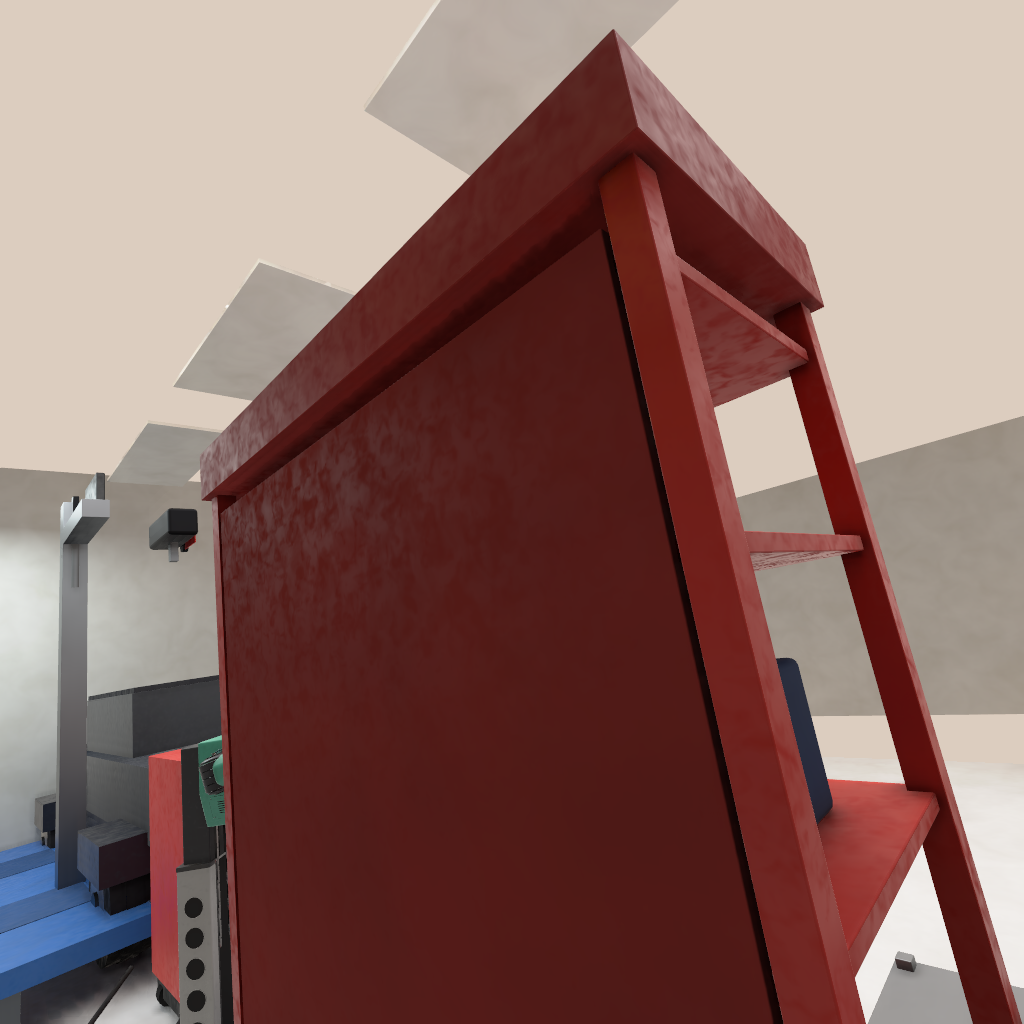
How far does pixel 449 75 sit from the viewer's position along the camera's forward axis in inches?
94.07

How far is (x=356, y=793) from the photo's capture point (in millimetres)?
863

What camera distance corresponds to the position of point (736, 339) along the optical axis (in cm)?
76.1

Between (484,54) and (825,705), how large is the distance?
7.636 metres

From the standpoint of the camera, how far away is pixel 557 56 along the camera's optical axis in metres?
2.382

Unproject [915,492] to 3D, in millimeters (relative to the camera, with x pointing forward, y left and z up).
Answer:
(6525, -4696, 227)

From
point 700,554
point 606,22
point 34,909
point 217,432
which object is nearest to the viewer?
point 700,554

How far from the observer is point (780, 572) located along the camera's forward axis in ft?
24.758

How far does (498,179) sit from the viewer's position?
25.96 inches

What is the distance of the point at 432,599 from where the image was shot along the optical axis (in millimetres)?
748

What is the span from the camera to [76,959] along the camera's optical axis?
3.016 metres

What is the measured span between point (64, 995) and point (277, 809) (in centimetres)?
376.1

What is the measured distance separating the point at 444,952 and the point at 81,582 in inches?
198.85

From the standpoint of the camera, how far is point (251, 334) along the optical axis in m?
3.983

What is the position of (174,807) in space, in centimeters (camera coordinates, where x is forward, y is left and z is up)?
(286.4, 172.4, -150.9)

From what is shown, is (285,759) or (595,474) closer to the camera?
(595,474)

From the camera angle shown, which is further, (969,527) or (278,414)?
(969,527)

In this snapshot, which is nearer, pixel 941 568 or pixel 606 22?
pixel 606 22

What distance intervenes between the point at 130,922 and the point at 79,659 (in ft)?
6.659

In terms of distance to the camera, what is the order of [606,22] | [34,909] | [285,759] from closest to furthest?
1. [285,759]
2. [606,22]
3. [34,909]

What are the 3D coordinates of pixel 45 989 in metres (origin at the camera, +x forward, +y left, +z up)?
(3.327, 2.768, -2.833)

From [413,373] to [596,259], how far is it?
325 mm

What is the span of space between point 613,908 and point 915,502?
7567 millimetres
